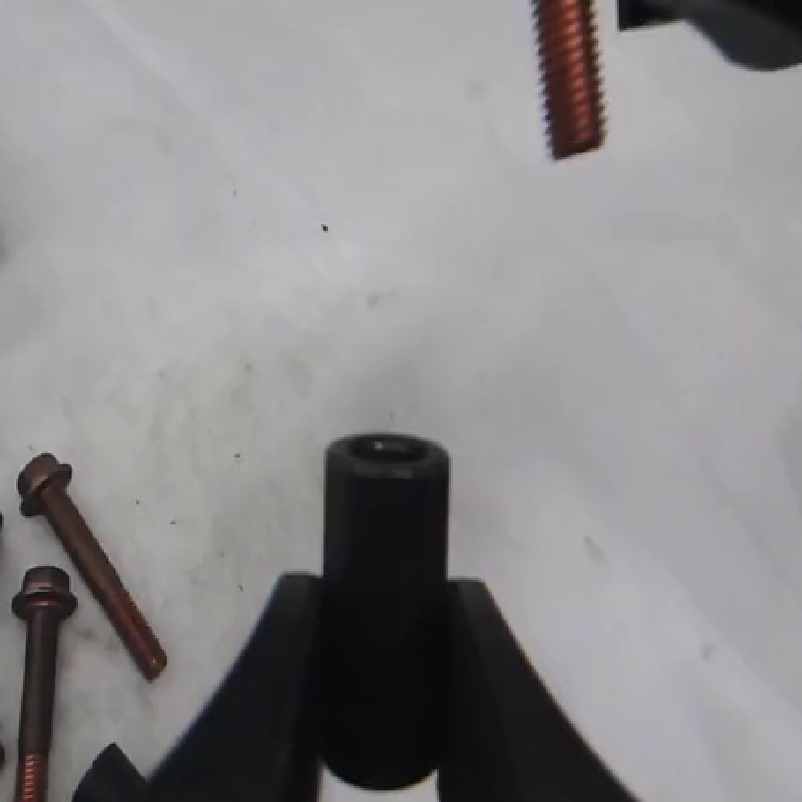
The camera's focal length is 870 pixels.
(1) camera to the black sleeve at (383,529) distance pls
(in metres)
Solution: 0.103 m
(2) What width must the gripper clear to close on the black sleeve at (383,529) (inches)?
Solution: 0.6 in
